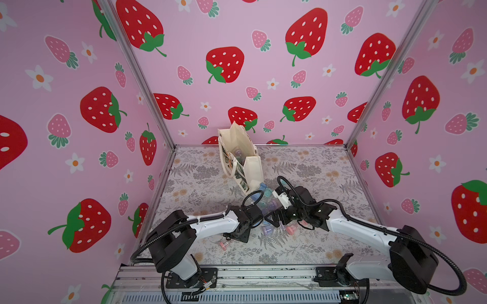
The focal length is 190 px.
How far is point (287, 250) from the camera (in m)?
0.827
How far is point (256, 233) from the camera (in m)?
0.872
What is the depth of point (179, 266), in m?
0.544
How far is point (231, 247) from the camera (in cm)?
83.0
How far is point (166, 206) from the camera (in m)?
0.963
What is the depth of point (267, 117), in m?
1.120
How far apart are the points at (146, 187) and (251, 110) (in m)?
0.716
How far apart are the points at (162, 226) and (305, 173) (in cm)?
83.9
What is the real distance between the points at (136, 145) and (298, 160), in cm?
89.5
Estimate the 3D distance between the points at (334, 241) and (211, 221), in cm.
62.2
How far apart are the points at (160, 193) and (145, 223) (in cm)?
16.6
